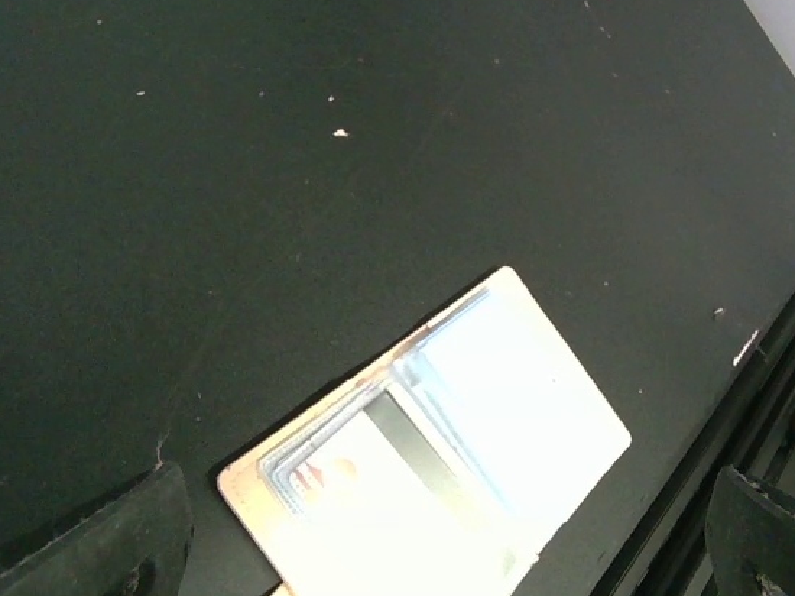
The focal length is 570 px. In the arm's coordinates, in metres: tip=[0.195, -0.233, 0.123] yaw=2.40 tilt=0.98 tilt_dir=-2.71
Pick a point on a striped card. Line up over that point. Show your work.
Striped card: pixel (417, 439)
Spot straight below the gripper: (278, 529)
Offset right in the picture ≈ 0.047 m
Offset up in the picture ≈ 0.034 m
Picture right, in the arm's axes = (cos(yaw), sin(yaw)) = (cos(2.40), sin(2.40)) = (-0.737, 0.675)
Picture up, in the arm's axes = (-sin(yaw), cos(yaw)) = (-0.675, -0.737)
Move = offset right · picture right + offset up · picture up = 0.047 · (-0.737, 0.675) + 0.034 · (-0.675, -0.737) = (-0.058, 0.007) m
Goal = tip + move = (0.195, -0.233) + (-0.058, 0.007) = (0.137, -0.226) m
Length of the move = √((-0.058)² + 0.007²) = 0.058 m
Already lined up (within 0.02 m)? 0.058 ≥ 0.02, so no
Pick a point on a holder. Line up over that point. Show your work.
Holder: pixel (539, 389)
Spot straight below the gripper: (278, 529)
Offset right in the picture ≈ 0.108 m
Offset up in the picture ≈ 0.062 m
Picture right, in the arm's axes = (cos(yaw), sin(yaw)) = (cos(2.40), sin(2.40)) = (-0.737, 0.675)
Picture up, in the arm's axes = (-sin(yaw), cos(yaw)) = (-0.675, -0.737)
Move = offset right · picture right + offset up · picture up = 0.108 · (-0.737, 0.675) + 0.062 · (-0.675, -0.737) = (-0.121, 0.027) m
Goal = tip + move = (0.195, -0.233) + (-0.121, 0.027) = (0.074, -0.206) m
Length of the move = √((-0.121)² + 0.027²) = 0.124 m
Already lined up (within 0.02 m)? 0.124 ≥ 0.02, so no
